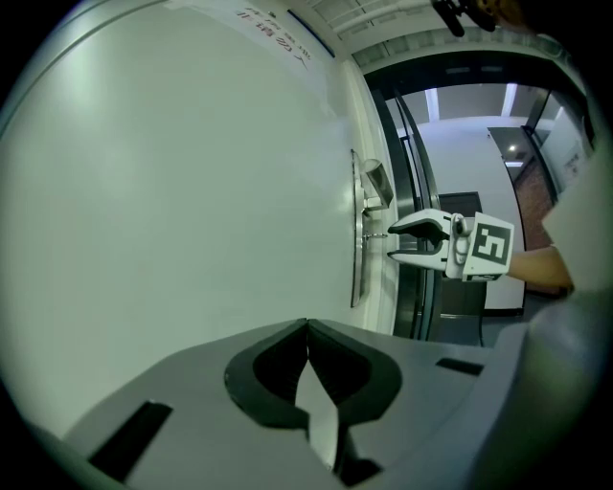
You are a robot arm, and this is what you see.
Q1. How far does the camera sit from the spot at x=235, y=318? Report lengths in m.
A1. Close to 0.097 m.

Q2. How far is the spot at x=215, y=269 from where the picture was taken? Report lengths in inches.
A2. Roughly 3.5 in.

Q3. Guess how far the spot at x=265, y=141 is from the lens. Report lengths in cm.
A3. Depth: 12.0 cm.

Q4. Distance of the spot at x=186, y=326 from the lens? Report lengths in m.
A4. 0.070 m or so.

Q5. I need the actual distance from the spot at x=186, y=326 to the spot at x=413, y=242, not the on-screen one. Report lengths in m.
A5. About 0.640 m, straight-line.

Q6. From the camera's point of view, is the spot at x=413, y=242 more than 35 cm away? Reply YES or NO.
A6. YES.

